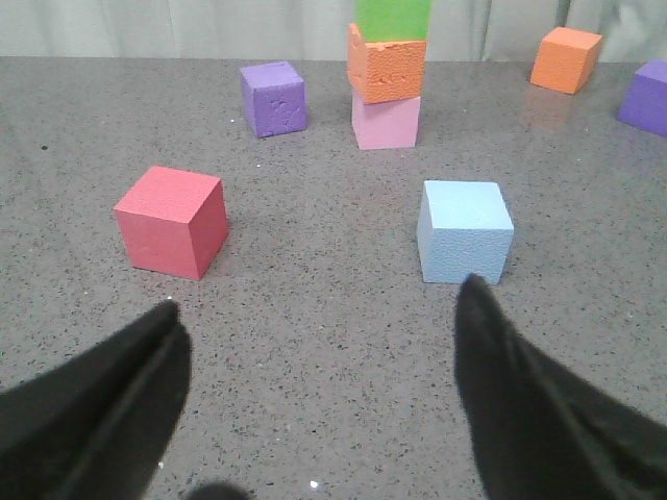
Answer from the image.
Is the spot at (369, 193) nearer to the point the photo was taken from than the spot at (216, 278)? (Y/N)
N
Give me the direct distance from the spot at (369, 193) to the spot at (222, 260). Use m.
0.160m
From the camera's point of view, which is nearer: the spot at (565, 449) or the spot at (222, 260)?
the spot at (565, 449)
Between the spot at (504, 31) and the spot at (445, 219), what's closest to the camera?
the spot at (445, 219)
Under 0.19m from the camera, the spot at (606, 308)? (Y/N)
N
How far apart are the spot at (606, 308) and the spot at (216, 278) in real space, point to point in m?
0.303m
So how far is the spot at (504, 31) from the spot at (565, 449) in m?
0.750m
